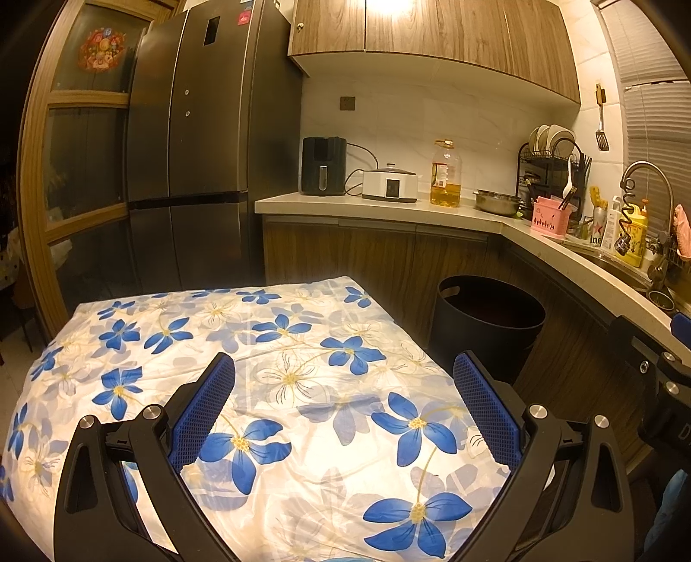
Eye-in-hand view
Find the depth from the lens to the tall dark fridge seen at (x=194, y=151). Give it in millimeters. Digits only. 818
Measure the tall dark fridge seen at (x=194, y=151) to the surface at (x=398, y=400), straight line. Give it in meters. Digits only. 1.047
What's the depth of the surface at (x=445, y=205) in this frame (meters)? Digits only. 1.190
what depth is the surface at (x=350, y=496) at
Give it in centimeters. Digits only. 19.8
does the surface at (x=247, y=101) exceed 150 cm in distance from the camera no
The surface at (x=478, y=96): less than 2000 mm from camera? yes
